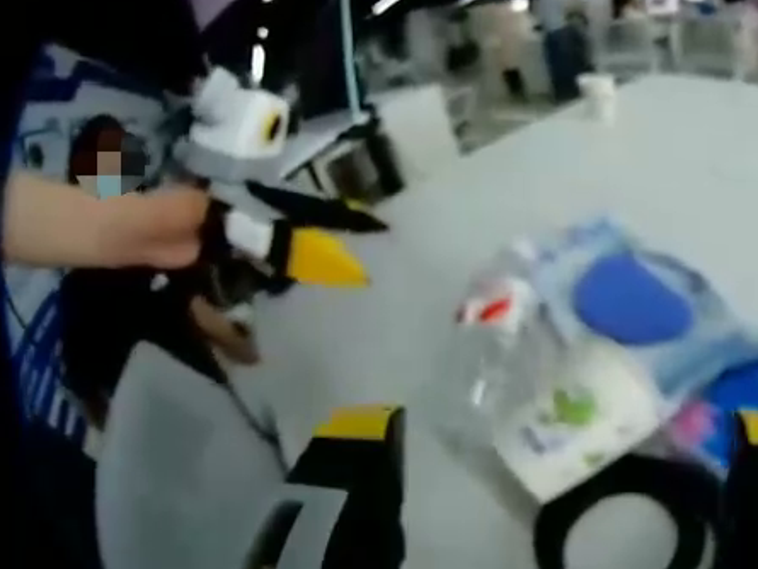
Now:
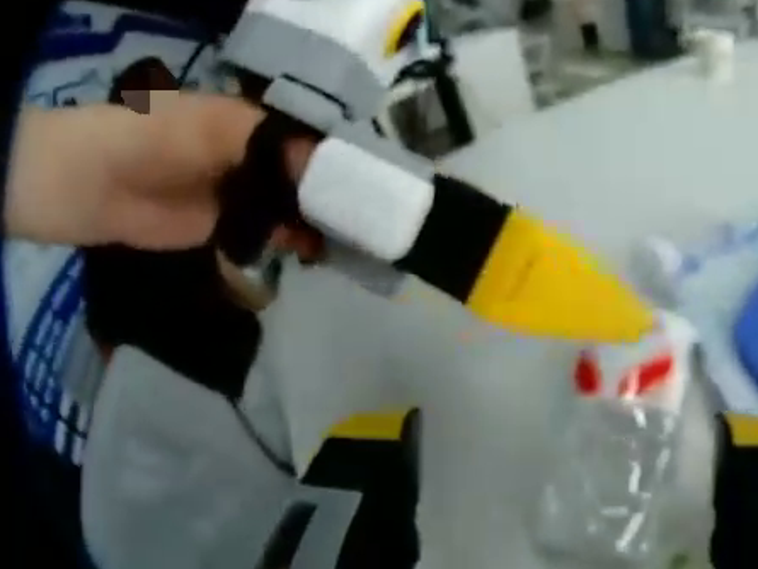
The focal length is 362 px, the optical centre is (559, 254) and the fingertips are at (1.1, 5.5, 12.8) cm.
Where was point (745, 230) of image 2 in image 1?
[589, 229]
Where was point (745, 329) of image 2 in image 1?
[581, 292]
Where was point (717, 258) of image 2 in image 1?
[567, 250]
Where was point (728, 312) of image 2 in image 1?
[570, 283]
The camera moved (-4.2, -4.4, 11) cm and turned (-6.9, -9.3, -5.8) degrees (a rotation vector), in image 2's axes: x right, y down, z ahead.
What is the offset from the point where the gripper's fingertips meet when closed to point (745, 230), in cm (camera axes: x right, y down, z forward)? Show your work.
Same point in image 1: (589, 229)
Lens distortion: too large to triangulate
Estimated depth: about 23.5 cm
Right of the camera: about 13.3 cm
Down from the camera: about -1.7 cm
Offset = (right, down, depth) - fingertips = (13.3, -1.7, 23.5) - (1.1, 5.5, 12.8) = (12.2, -7.2, 10.7) cm
Is that point where the fingertips would close? no
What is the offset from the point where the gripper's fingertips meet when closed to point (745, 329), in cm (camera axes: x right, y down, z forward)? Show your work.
Same point in image 1: (581, 292)
Lens distortion: too large to triangulate
Estimated depth: about 18.7 cm
Right of the camera: about 10.8 cm
Down from the camera: about 4.4 cm
Offset = (right, down, depth) - fingertips = (10.8, 4.4, 18.7) - (1.1, 5.5, 12.8) = (9.7, -1.1, 5.9) cm
Is that point where the fingertips would close? no
